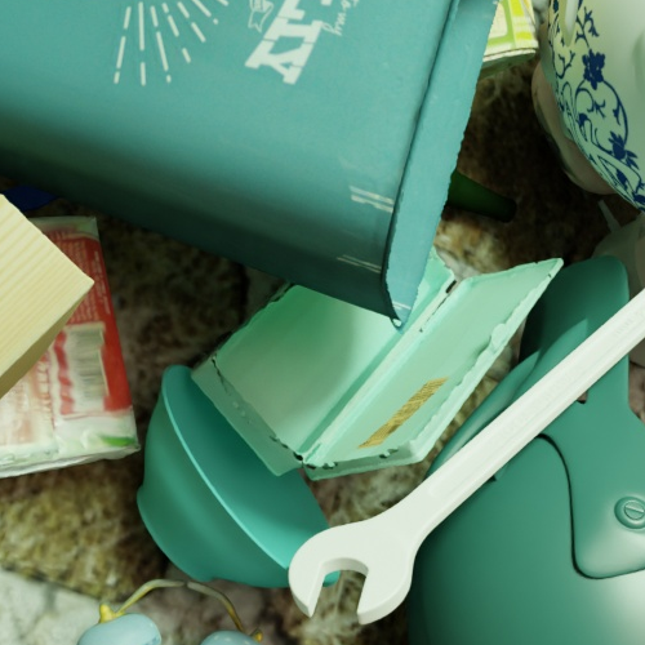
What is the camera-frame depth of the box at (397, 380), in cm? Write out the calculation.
Opposite edges: (191, 371), (547, 285)
Actual size across the view: about 18.1 cm
Size in pixels = sqrt((547 - 191)^2 + (371 - 285)^2) = 366 px
Focal length: about 1180 px
Depth = focal length * actual size / size in pixels = 1180 * 18.1 / 366 = 58.4 cm
